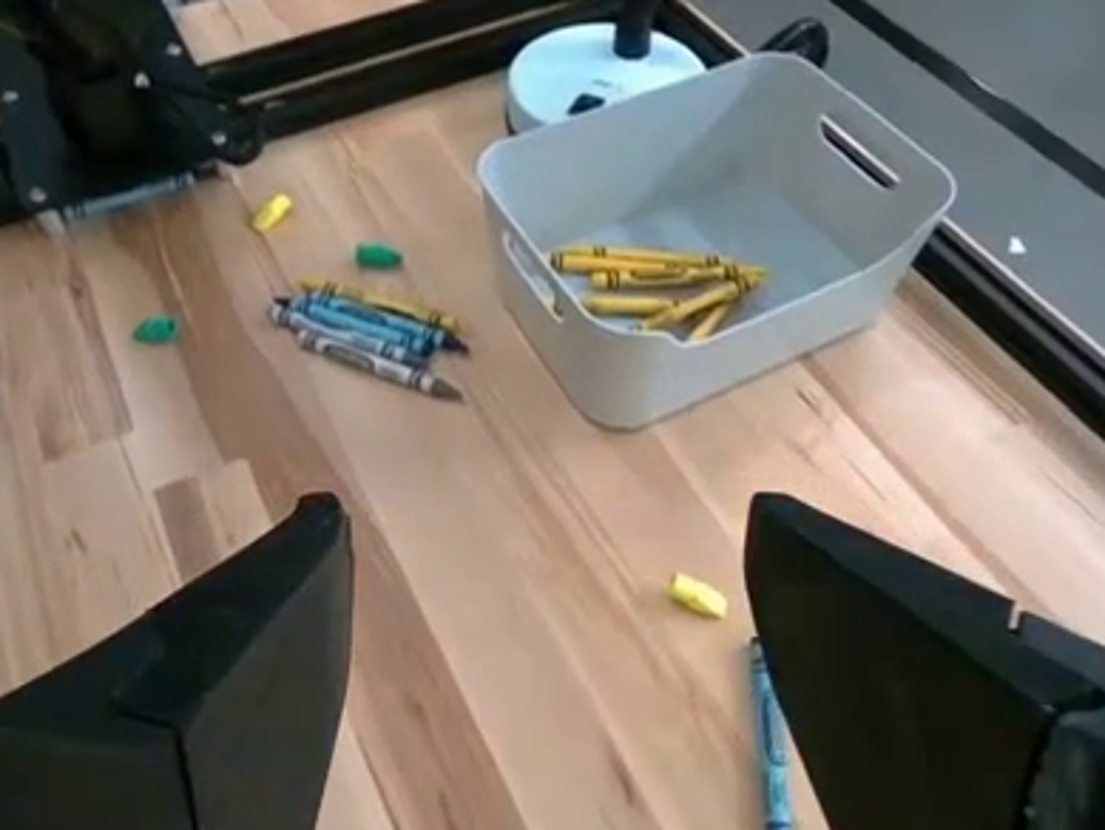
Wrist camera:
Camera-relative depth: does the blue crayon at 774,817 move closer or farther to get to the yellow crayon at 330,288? farther
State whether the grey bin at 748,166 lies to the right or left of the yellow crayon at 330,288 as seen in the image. right
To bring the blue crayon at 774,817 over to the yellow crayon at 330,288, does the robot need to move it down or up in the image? up
